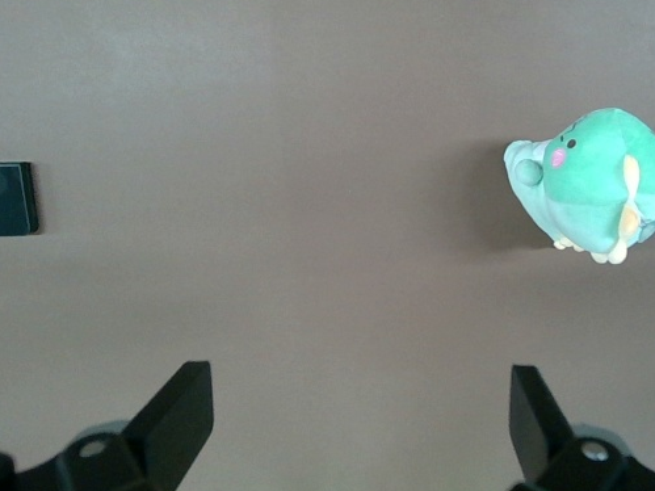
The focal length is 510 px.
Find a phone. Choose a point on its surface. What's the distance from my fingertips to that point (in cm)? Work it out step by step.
Where the fingertips would meet: at (366, 377), depth ≈ 16.4 cm
Phone: at (3, 200), depth ≈ 56.6 cm
Ahead = object depth - fingertip depth = 56.6 - 16.4 = 40.2 cm
Right of the fingertips ≈ -43.6 cm
Down from the fingertips ≈ -5.1 cm
Total distance = sqrt(ahead^2 + right^2 + down^2) = sqrt(40.2^2 + (-43.6)^2 + (-5.1)^2) = 59.5 cm
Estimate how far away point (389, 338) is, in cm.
62.0
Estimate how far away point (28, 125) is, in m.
0.57
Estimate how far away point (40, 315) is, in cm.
60.7
